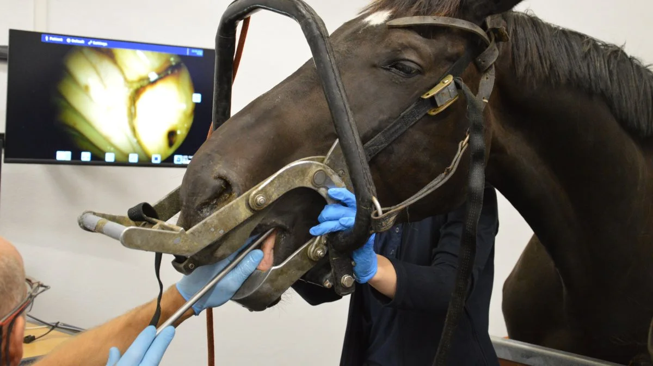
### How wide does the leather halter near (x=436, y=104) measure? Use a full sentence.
Measured across, the leather halter near (x=436, y=104) comes to 0.23 m.

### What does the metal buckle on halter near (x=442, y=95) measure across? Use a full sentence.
The real-world width of the metal buckle on halter near (x=442, y=95) is close to 0.04 m.

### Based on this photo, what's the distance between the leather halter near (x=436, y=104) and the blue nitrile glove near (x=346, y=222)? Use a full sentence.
As the crow flies, the leather halter near (x=436, y=104) to the blue nitrile glove near (x=346, y=222) is 0.27 m.

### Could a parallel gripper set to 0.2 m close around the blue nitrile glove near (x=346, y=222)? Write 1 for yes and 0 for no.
1

